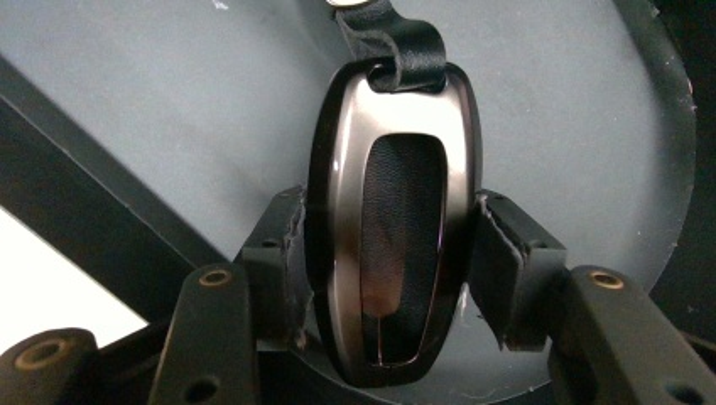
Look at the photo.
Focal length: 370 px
depth of the spot at (505, 286) -> approximately 76 mm
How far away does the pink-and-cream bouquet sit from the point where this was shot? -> pink-and-cream bouquet not visible
From the camera, how far is the glossy dark key fob? -> approximately 80 mm
